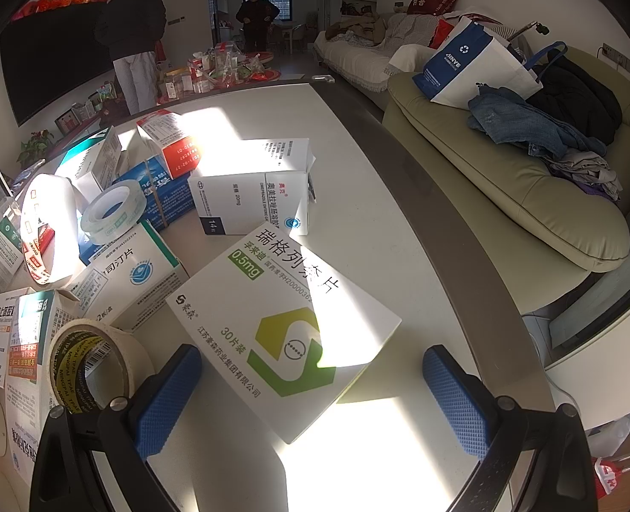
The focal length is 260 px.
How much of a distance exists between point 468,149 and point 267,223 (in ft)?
1.85

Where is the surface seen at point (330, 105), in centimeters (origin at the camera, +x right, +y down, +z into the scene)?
(2.1, -20.2, 30.9)

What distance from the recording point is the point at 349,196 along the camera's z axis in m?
0.18

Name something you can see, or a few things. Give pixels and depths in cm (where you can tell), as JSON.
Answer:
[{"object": "sofa", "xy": [514, 175], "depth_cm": 39.7}, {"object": "green logo", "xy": [280, 329], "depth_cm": 9.9}, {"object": "clear tape roll", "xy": [111, 214]}, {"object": "masking tape roll", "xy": [90, 369]}]

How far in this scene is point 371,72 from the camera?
1.25 metres

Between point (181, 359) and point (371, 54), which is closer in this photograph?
point (181, 359)

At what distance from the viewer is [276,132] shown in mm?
244

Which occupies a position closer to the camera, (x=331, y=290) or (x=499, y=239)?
(x=331, y=290)

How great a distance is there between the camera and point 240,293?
0.11m

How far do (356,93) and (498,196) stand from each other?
1.83 metres

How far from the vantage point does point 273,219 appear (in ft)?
0.45

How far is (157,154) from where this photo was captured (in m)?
0.15

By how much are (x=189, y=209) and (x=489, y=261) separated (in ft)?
0.66

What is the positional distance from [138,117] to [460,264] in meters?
0.54

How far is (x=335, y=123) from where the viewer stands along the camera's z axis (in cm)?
26.2

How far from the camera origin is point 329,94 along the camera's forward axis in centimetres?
34.5

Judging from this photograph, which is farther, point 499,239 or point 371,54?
point 371,54

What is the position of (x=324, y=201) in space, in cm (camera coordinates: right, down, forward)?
(0.6, -3.6, 17.0)
